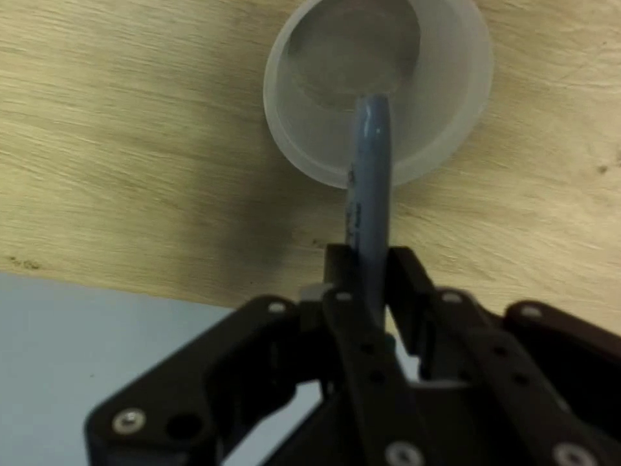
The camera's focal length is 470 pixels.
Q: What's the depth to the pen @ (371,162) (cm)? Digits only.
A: 16.0
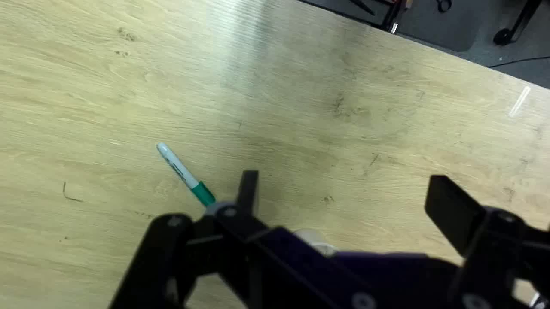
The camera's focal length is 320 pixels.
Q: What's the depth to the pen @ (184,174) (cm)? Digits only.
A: 50.8
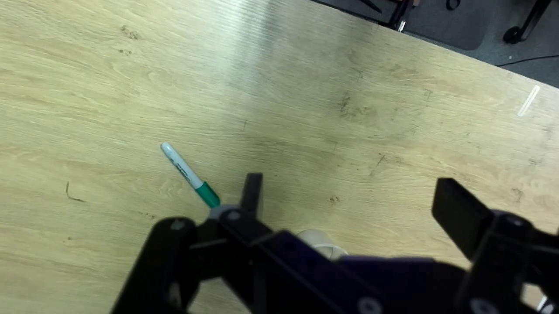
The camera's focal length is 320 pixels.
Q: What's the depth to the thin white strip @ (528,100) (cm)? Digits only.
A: 56.6
